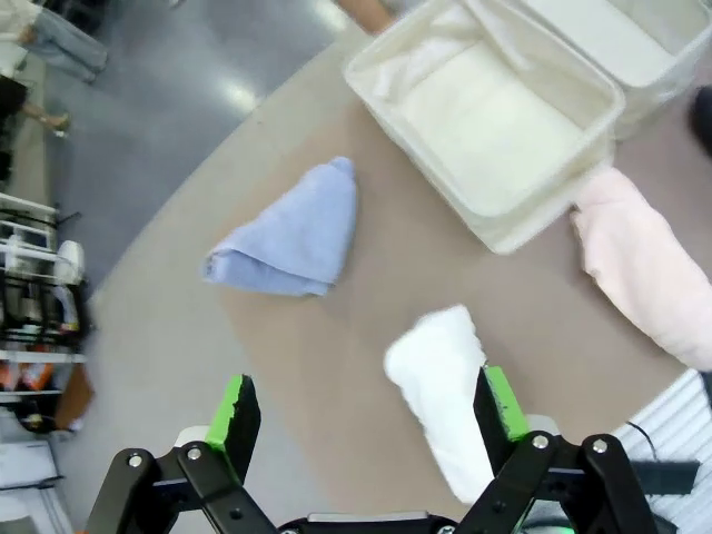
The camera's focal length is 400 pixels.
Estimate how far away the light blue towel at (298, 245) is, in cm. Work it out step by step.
Physical span ~ 13.3 cm
Endpoints: (268, 207), (330, 285)
Span in pixels = sqrt((330 - 268)**2 + (285 - 207)**2) = 100 px
Depth = focal length * physical span / span in pixels = 400 * 13.3 / 100 = 53.2 cm
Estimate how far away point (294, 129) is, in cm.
171.4
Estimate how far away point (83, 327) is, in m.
2.19
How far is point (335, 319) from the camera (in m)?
0.56
